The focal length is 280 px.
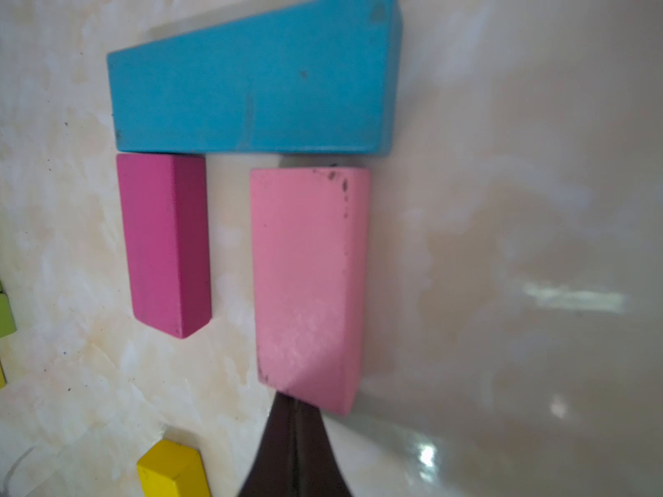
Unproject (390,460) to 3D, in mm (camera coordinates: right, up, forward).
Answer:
(18, -61, 91)

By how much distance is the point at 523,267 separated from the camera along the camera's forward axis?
68 millimetres

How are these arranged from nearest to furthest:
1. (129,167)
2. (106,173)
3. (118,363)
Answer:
1. (129,167)
2. (106,173)
3. (118,363)

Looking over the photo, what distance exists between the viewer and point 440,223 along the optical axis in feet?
0.23

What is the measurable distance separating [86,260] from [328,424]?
143 millimetres

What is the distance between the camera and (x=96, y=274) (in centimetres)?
13.3

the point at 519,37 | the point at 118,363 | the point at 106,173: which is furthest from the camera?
the point at 118,363

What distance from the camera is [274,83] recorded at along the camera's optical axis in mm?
64

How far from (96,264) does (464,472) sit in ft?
0.56

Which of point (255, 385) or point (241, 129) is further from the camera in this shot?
point (255, 385)

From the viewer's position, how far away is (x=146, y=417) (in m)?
0.14

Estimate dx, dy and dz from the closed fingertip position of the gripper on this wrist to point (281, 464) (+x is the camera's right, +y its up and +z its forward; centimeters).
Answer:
(-0.1, 0.3, -3.4)

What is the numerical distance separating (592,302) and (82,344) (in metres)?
0.23

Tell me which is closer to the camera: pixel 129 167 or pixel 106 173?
pixel 129 167

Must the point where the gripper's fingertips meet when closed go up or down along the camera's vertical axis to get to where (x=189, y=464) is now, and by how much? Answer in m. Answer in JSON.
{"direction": "down", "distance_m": 0.043}

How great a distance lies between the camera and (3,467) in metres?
0.28

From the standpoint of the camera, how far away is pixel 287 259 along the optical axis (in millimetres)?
69

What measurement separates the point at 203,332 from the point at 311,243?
2.93 inches

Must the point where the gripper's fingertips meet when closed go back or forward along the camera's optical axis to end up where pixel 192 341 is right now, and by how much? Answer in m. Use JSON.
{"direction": "forward", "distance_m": 0.019}

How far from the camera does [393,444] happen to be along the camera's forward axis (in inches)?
3.51

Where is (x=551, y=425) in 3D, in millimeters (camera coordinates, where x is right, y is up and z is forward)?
(51, -39, 73)

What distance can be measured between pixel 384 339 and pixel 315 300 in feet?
0.09

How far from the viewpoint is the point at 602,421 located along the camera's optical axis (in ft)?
0.23

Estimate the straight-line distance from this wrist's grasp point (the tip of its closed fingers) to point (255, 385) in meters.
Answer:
0.02

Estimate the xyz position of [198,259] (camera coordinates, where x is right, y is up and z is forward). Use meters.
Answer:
(-0.048, -0.004, 0.095)

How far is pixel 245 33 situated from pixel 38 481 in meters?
0.40

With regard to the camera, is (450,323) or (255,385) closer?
(450,323)
